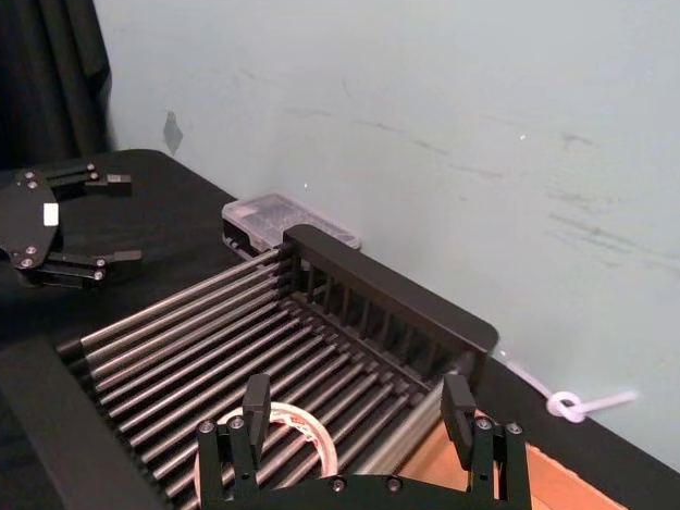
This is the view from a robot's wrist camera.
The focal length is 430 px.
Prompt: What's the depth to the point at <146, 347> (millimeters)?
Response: 332 mm, roughly.

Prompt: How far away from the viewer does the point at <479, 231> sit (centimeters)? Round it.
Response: About 38 cm.

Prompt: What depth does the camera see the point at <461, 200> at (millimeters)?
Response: I'd estimate 384 mm.

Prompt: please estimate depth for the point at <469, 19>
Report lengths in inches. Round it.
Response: The point at <469, 19> sits about 13 in away.

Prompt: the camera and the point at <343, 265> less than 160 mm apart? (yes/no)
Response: No.

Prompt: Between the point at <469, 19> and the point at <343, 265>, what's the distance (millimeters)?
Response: About 219 mm.

